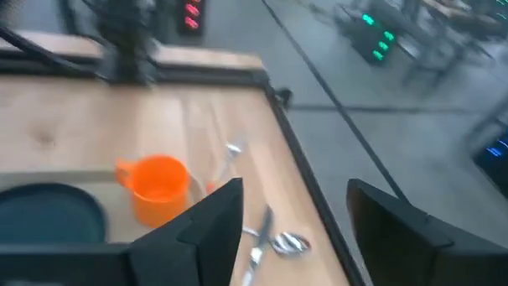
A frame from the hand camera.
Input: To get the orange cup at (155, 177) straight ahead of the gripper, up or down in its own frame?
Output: down
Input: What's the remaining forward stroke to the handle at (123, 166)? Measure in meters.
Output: ~0.293 m
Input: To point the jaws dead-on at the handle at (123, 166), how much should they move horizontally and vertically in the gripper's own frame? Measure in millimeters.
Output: 239 mm left and 116 mm down
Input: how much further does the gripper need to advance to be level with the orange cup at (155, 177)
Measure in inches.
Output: ~11.9 in
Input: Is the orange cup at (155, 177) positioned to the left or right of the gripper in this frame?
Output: left
